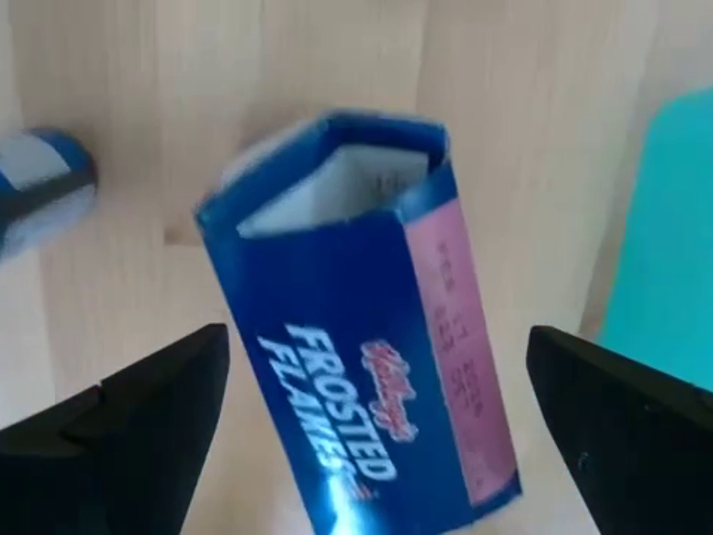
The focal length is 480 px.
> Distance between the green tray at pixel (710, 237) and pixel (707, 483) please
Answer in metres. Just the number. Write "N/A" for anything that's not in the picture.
0.140
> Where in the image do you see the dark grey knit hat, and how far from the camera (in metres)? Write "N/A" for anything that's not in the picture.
N/A
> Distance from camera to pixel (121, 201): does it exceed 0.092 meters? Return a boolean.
true
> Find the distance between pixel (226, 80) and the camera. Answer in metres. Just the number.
0.172
